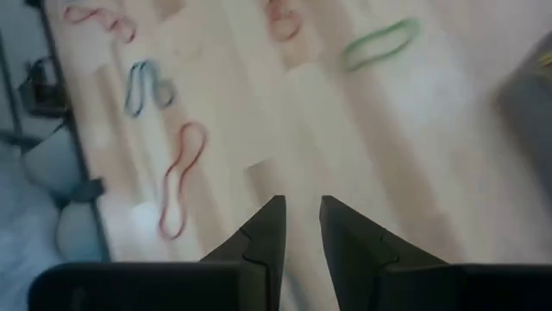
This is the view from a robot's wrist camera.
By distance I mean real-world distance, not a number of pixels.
Work out how far the spot at (271, 229) is from the spot at (58, 195).
=> About 48.1 cm.
please estimate depth for the spot at (55, 108)
=> Somewhere near 39.5 cm.
Determine whether the spot at (259, 220) is positioned farther from the camera than the spot at (58, 195). Return a boolean.
=> false
The spot at (40, 100) from the spot at (259, 220), distance?
=> Estimated: 45.1 cm.
The spot at (40, 100) — depth?
=> The spot at (40, 100) sits about 38.2 cm away.
Need to know if the spot at (157, 127) is further from the camera than the spot at (418, 234). Return a boolean.
=> true
Estimate how far from the lens the spot at (271, 229) is.
=> Depth: 7.6 cm.
